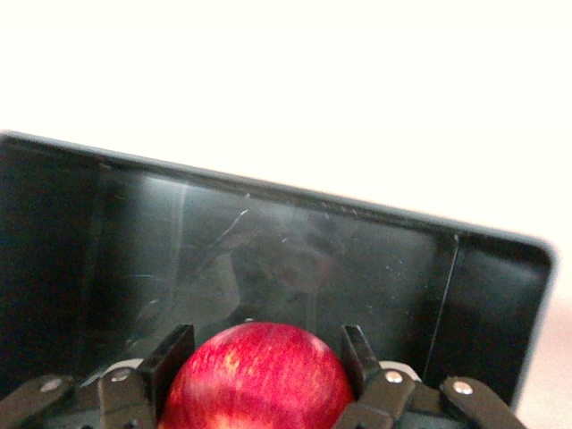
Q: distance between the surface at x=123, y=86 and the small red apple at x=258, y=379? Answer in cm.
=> 27.2 cm
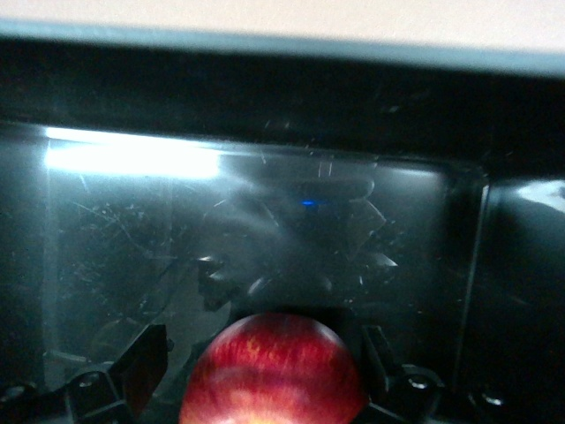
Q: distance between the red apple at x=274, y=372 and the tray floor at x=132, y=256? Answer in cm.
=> 10.8 cm
